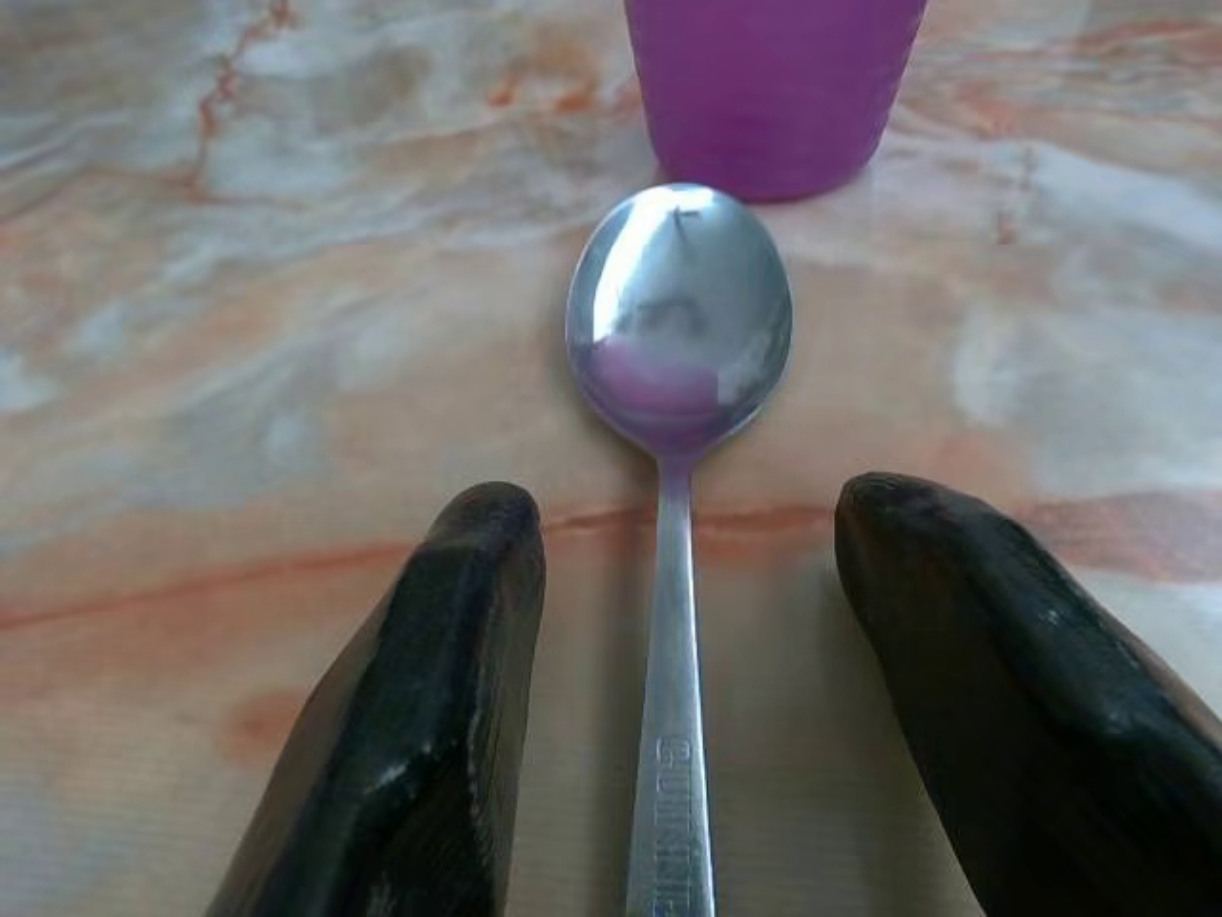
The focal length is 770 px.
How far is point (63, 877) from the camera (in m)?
0.090
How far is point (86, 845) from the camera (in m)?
0.093
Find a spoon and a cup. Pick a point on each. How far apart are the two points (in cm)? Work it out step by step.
Spoon: at (680, 304), depth ≈ 12.4 cm
Cup: at (766, 94), depth ≈ 14.4 cm
Offset in the image plane ≈ 4.7 cm
Depth offset = 14.4 - 12.4 = 2.0 cm
Total distance = √(offset in the image plane² + depth offset²) = √(4.7² + 2.0²) = 5.1 cm
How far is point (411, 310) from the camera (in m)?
0.155
